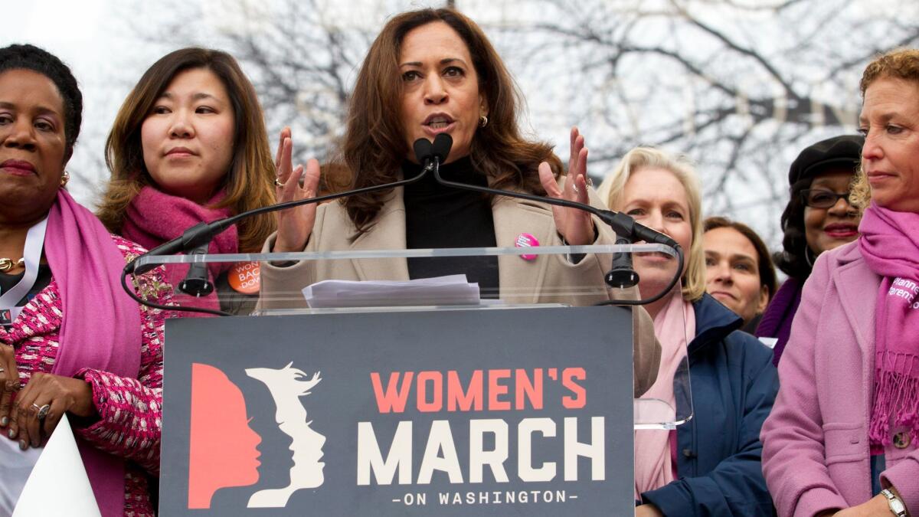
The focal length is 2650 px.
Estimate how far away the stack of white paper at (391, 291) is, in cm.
485.5
